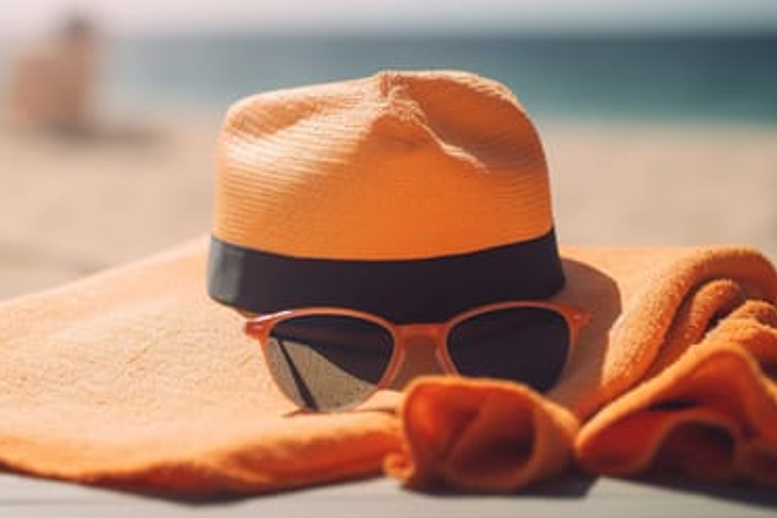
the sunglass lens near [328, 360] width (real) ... 53 mm
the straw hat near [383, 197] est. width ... 149 mm
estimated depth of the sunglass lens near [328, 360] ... 646 mm
